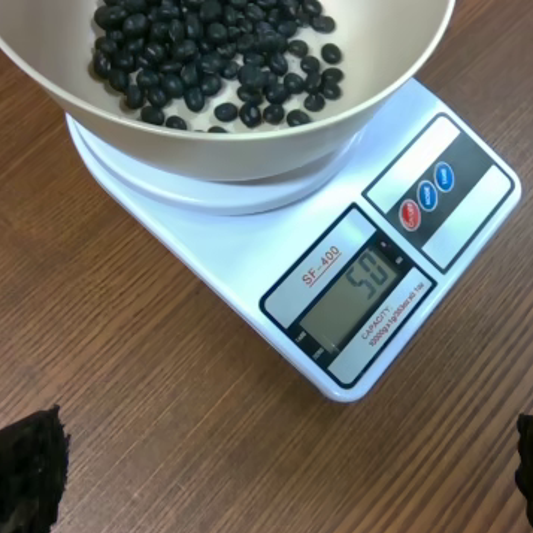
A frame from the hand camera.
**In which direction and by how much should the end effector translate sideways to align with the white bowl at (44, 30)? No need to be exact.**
Left 10 cm.

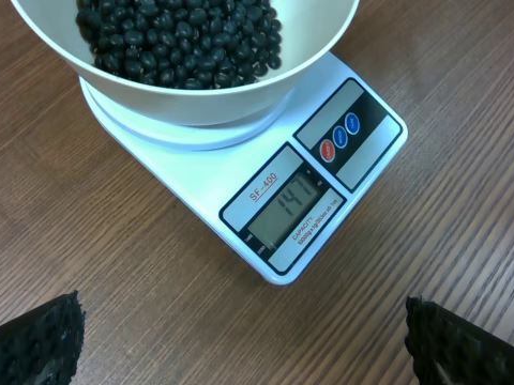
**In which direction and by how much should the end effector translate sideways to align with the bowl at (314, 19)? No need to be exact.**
Right 4 cm.

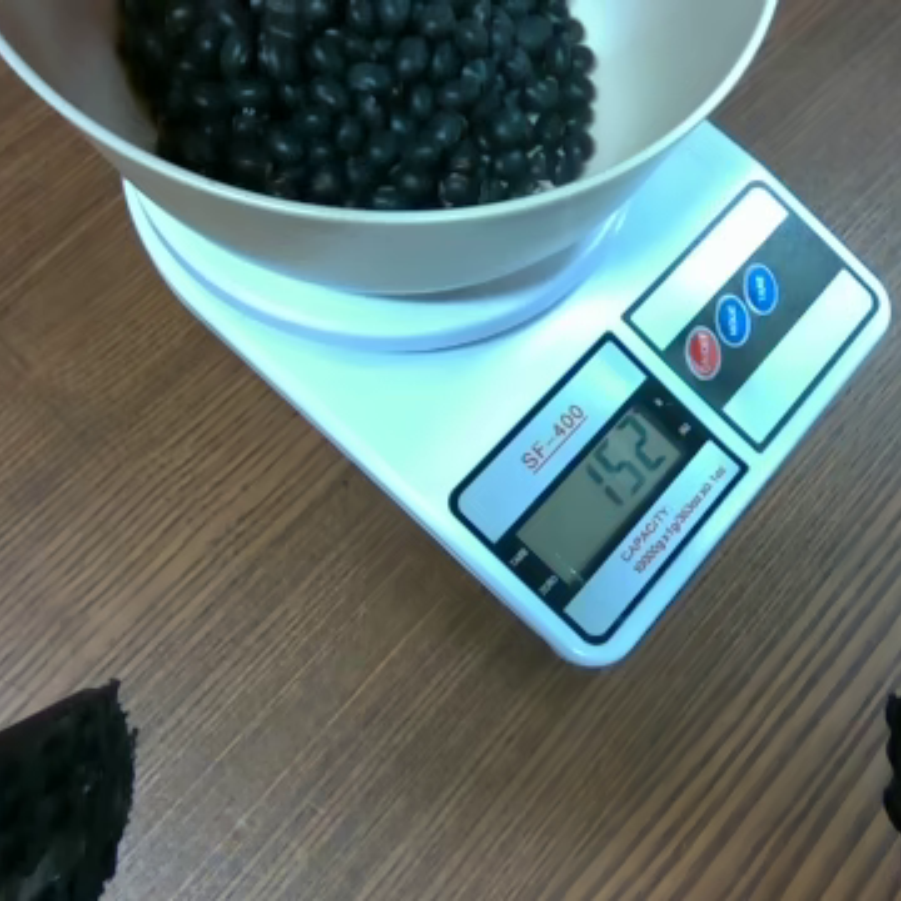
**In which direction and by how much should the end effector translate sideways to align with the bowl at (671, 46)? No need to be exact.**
Right 4 cm.

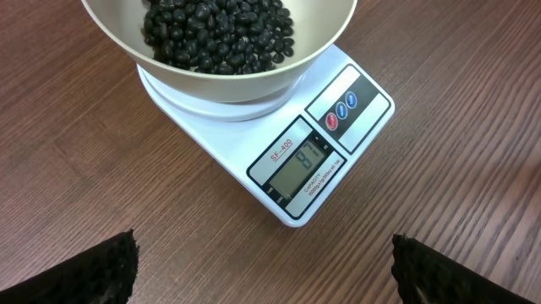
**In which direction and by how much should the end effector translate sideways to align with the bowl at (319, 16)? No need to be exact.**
Right 4 cm.

